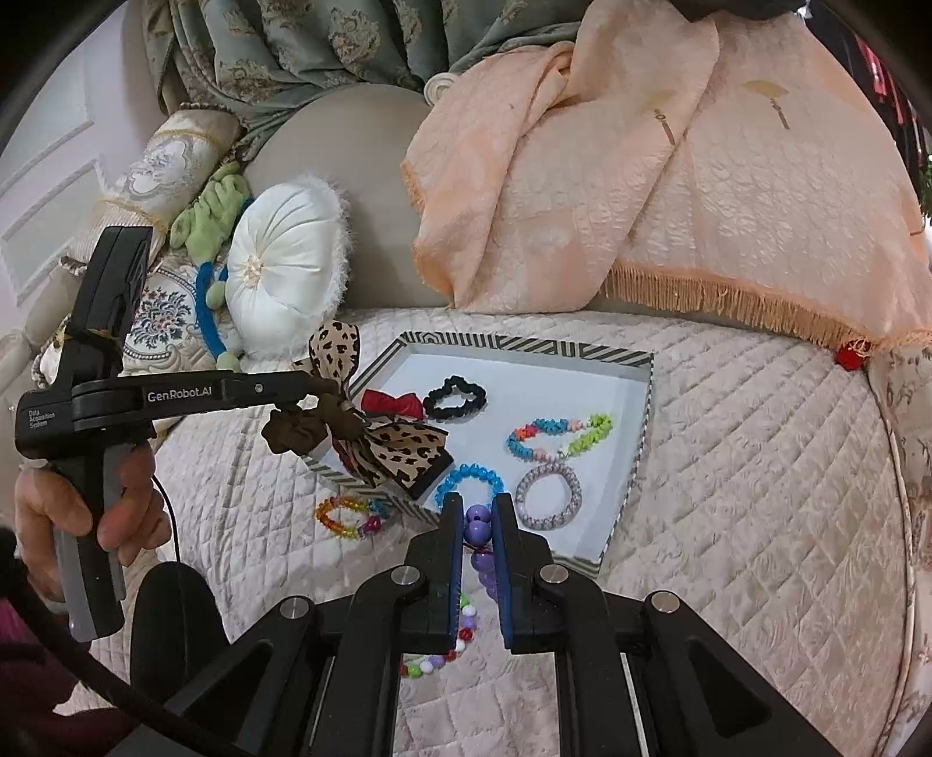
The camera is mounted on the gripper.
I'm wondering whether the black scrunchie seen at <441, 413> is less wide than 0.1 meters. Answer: Yes.
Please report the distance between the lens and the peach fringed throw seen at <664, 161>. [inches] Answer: 11.4 inches.
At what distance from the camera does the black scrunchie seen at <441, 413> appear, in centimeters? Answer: 38.4 centimeters.
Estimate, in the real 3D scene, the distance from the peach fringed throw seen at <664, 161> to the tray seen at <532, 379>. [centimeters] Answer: 31.2 centimeters.
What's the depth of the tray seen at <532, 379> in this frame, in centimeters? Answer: 39.5 centimeters.
